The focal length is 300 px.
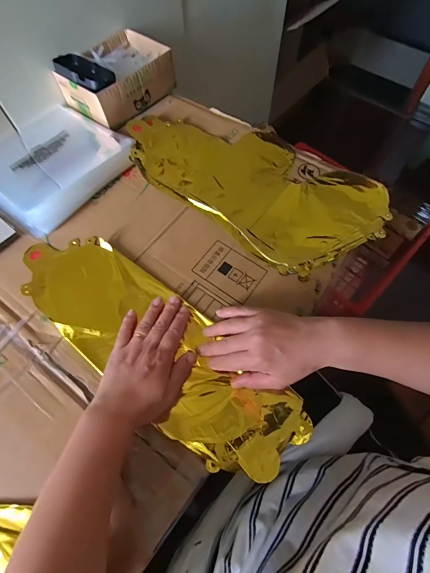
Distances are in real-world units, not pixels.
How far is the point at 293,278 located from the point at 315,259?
1.94 inches

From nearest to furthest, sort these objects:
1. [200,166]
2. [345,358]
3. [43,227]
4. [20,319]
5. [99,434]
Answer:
[99,434]
[345,358]
[20,319]
[43,227]
[200,166]

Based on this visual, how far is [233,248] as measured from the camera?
45.4 cm

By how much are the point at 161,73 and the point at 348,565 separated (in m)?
0.733

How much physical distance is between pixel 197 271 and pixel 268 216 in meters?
0.147

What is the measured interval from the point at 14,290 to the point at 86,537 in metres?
0.325

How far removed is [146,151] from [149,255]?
0.688 feet

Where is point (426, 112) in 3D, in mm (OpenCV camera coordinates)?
(1287, -1062, 1838)

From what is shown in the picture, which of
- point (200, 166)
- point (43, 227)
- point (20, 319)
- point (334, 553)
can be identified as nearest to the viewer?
point (334, 553)

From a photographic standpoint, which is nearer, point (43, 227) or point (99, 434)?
point (99, 434)

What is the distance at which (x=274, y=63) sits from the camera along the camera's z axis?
1.142 metres

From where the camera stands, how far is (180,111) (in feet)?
1.932

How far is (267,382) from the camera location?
0.345 m

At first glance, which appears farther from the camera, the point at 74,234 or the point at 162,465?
the point at 74,234

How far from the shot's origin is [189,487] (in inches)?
13.12

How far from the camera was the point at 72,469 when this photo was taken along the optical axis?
0.272m

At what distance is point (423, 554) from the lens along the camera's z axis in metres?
0.199

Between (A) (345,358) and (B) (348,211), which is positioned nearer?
(A) (345,358)

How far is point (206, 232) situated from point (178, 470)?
31.8 centimetres

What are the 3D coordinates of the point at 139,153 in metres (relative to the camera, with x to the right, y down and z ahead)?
(-0.132, -0.232, 0.526)

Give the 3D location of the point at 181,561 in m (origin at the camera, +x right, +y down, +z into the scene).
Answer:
(-0.048, 0.390, 0.428)

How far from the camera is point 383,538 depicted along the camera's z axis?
22.0cm

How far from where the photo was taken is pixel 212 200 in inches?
19.31
